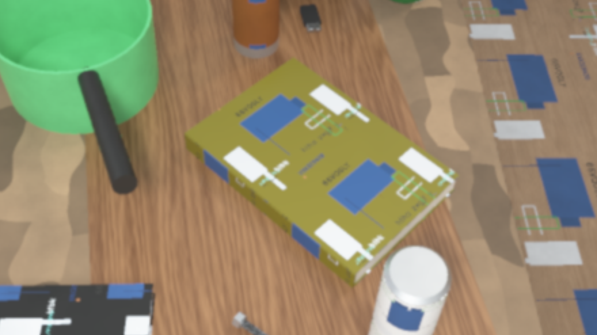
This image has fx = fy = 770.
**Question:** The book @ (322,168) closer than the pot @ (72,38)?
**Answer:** yes

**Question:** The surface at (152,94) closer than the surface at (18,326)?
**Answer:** no

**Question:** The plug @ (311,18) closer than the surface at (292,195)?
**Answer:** no

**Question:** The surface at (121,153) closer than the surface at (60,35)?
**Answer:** yes

